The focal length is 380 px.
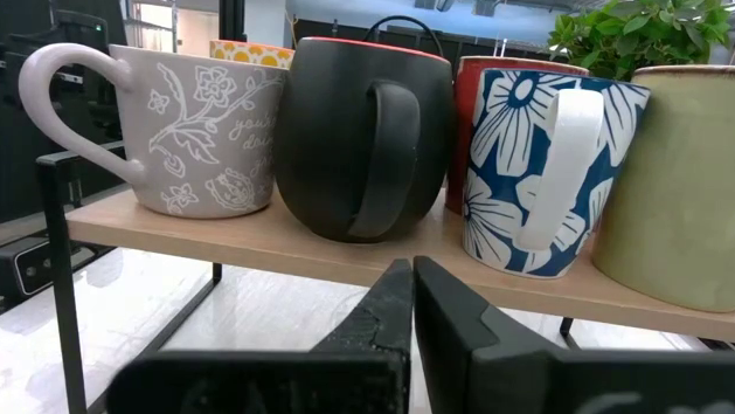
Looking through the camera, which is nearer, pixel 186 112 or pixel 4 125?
pixel 186 112

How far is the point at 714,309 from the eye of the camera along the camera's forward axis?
19.0 cm

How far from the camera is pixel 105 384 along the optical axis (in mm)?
279

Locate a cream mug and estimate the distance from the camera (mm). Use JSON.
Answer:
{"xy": [684, 181], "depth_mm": 179}

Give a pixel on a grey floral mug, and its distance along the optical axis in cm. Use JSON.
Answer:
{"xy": [186, 129], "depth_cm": 19.2}

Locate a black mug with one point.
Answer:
(368, 135)

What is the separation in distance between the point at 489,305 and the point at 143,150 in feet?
0.646

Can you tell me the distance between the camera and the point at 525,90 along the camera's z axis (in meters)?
0.172

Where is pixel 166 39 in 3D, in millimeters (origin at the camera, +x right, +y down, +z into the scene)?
(-2230, -1861, 4155)

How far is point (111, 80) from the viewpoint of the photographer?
0.184 m

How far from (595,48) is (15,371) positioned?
0.763 metres

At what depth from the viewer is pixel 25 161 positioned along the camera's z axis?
7.701 feet

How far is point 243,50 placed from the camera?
273 mm

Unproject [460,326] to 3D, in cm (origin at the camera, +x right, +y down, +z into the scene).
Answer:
(1.6, 2.1, 6.5)

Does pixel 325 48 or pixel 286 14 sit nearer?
pixel 325 48

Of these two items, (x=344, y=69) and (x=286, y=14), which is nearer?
(x=344, y=69)

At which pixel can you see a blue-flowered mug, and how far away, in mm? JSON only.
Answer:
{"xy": [543, 165], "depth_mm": 173}

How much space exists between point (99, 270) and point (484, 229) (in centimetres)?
42.1

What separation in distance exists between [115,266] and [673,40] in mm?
757

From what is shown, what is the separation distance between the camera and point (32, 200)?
245.6cm

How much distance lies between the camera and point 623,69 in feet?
1.758
